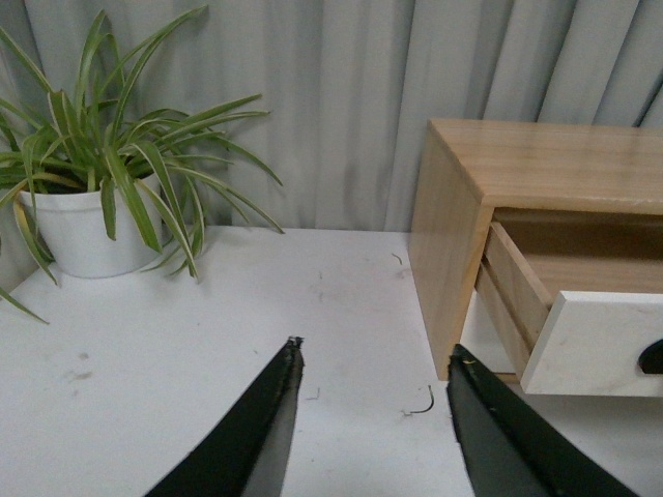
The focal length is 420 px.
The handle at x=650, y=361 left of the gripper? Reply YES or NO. NO.
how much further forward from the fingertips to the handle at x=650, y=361 10.4 centimetres or so.
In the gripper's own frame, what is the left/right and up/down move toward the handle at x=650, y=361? Go 18.4 centimetres to the right and 11.0 centimetres down.
